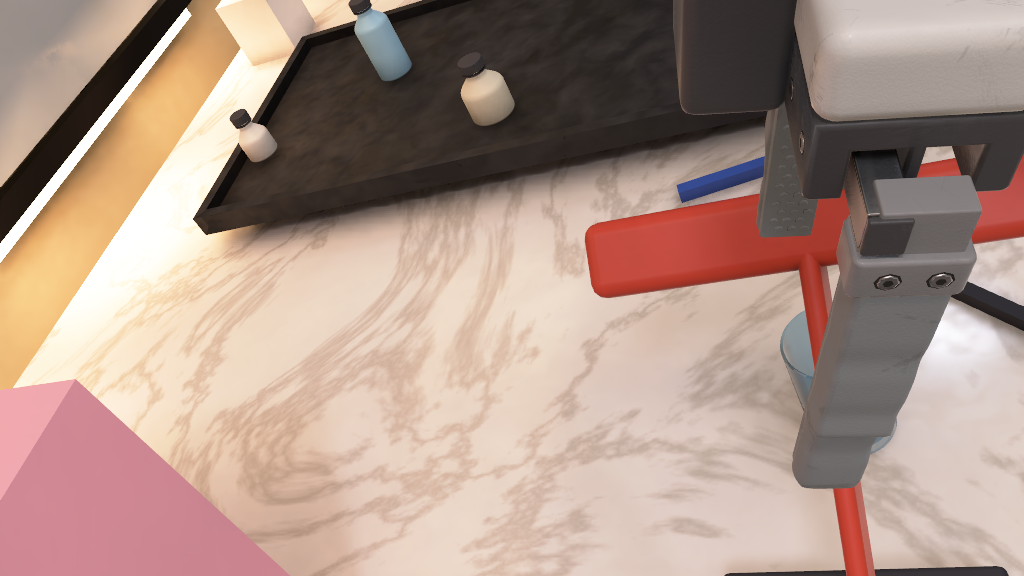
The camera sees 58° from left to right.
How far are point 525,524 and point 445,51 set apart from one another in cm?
78.2

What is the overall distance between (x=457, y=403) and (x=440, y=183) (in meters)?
0.325

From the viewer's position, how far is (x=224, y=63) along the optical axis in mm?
2005

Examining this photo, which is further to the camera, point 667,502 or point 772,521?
point 667,502

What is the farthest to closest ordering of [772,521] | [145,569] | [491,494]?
[491,494], [772,521], [145,569]

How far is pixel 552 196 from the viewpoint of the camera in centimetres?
105.6

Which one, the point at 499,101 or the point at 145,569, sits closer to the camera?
the point at 145,569

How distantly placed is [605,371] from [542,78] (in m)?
0.470

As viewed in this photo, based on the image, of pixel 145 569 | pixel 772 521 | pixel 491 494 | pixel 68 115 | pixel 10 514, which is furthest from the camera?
pixel 68 115

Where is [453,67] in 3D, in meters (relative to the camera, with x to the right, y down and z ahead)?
(-0.081, -0.304, 1.276)

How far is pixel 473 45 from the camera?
1300 mm

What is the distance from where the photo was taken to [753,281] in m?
0.847

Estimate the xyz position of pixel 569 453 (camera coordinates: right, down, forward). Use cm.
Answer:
(4.9, 14.1, 79.0)

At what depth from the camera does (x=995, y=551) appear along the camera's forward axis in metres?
0.601

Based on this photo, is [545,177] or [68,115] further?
[68,115]

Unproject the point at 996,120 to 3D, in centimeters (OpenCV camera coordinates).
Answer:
(8.5, -2.9, 16.2)

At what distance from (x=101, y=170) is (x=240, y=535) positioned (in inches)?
48.61

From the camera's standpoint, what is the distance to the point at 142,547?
531 millimetres

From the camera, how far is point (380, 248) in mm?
1117

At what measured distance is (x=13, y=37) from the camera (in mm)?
1469

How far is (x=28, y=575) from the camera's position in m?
0.462

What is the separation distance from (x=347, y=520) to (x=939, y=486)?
0.490m

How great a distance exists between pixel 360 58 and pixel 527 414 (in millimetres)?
782
